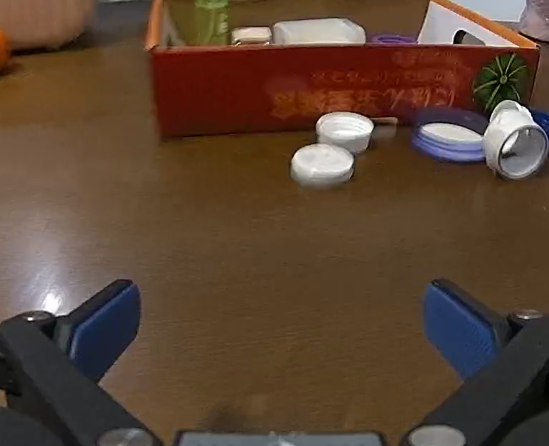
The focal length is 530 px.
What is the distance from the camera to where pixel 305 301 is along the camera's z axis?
256mm

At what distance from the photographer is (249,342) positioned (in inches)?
9.12

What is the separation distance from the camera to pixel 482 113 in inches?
16.97

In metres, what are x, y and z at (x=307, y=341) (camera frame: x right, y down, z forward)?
(0.014, 0.053, 0.233)

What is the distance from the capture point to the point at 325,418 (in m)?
0.199

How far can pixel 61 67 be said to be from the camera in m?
0.541

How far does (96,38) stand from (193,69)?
0.349m

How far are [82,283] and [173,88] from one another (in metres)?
0.173

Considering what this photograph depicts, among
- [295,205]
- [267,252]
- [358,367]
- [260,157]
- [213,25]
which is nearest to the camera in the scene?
[358,367]

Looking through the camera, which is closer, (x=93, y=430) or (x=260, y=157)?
(x=93, y=430)

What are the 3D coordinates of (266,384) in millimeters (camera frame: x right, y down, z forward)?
(-3, 67, 213)

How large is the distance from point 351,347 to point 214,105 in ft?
0.736

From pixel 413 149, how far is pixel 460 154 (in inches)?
1.44

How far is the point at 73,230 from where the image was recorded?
0.969 feet

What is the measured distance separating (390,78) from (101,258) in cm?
25.6

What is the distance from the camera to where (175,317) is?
9.59 inches

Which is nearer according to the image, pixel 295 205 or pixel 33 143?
pixel 295 205

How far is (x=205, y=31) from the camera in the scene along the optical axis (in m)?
0.530

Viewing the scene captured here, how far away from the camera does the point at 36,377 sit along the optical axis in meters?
0.076

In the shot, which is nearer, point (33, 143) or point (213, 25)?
point (33, 143)

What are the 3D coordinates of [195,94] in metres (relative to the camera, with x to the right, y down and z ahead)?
(-0.057, -0.093, 0.377)

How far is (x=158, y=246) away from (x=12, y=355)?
205 mm

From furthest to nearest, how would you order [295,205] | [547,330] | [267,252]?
[295,205], [267,252], [547,330]
